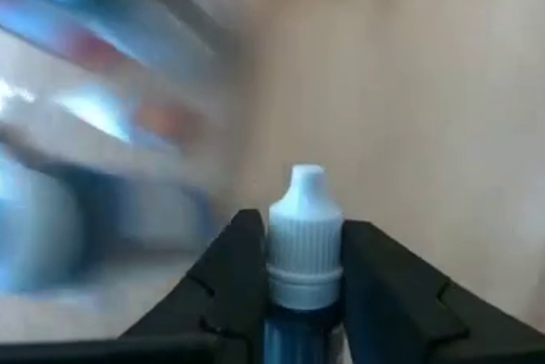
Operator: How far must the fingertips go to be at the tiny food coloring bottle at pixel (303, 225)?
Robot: ~20 mm
